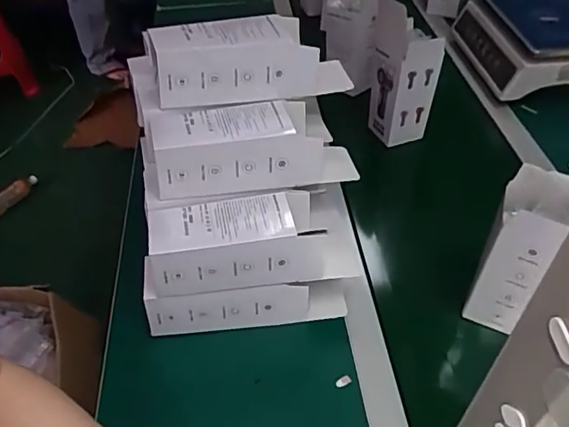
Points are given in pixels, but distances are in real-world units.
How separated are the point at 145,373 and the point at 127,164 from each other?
4.887ft

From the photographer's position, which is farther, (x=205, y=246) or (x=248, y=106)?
(x=248, y=106)

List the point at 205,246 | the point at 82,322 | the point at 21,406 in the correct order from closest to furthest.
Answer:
the point at 21,406, the point at 205,246, the point at 82,322

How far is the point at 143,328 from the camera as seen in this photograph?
696 mm

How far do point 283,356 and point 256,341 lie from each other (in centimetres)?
4.0

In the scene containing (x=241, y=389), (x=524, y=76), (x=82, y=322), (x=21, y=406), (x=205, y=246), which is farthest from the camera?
(x=82, y=322)

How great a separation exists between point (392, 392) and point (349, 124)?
2.158ft

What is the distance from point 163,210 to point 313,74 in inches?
9.48

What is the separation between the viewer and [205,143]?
0.56 meters

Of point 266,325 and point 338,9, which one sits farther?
point 338,9

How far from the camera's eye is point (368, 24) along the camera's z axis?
94.1 cm

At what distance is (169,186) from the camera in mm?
583

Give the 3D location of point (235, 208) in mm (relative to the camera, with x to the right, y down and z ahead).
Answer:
(-58, -6, 598)

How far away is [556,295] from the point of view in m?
0.22

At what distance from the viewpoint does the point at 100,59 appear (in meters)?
2.34

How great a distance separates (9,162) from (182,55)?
1.79 m

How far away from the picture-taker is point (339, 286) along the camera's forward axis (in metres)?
0.63

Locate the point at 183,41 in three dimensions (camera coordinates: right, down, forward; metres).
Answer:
(-0.116, -0.197, 0.586)

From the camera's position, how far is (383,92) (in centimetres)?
86.2

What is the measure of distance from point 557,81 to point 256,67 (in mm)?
595

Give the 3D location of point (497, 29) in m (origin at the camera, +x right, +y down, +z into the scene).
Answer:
(0.426, -0.368, 1.047)

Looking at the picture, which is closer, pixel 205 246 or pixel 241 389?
pixel 205 246

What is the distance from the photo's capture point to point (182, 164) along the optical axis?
56.8 cm
